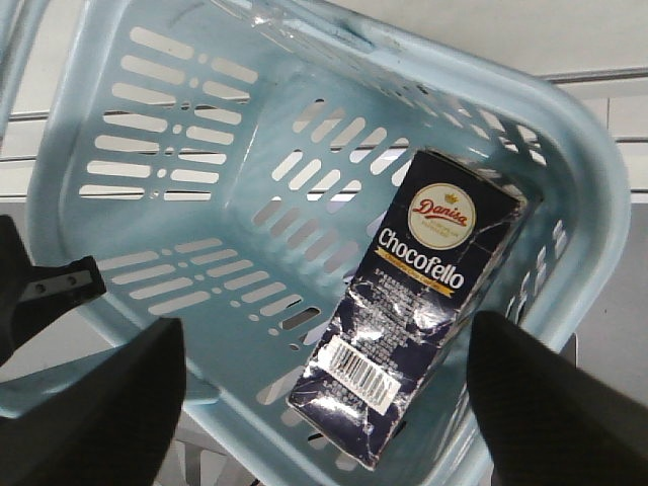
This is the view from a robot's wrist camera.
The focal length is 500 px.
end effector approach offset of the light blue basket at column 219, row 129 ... 27.7 cm.
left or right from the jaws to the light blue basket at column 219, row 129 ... Left.
